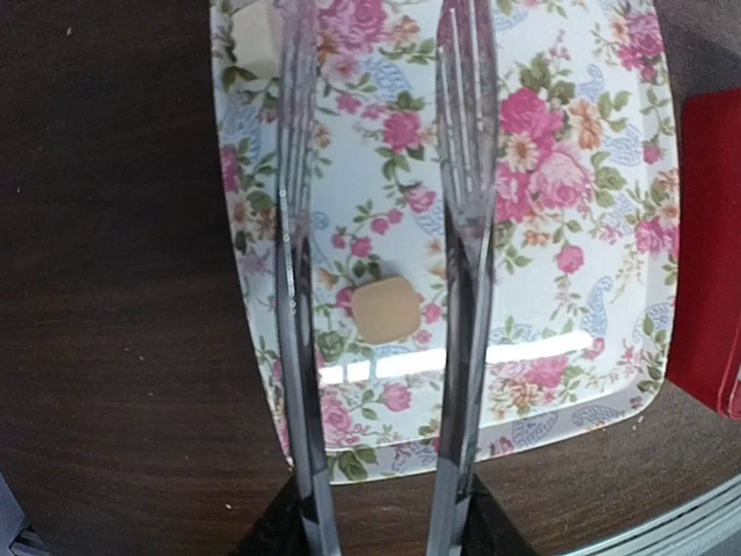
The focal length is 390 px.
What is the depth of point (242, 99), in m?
0.14
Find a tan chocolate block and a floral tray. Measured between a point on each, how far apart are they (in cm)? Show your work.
Tan chocolate block: at (387, 304), depth ≈ 15.9 cm
Floral tray: at (587, 184), depth ≈ 16.4 cm
Difference in the image plane ≈ 11.1 cm
Depth difference = 16.4 - 15.9 = 0.5 cm
Straight-line distance = √(difference in the image plane² + depth difference²) = √(11.1² + 0.5²) = 11.1 cm
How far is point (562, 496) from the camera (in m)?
0.22
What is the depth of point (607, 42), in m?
0.15
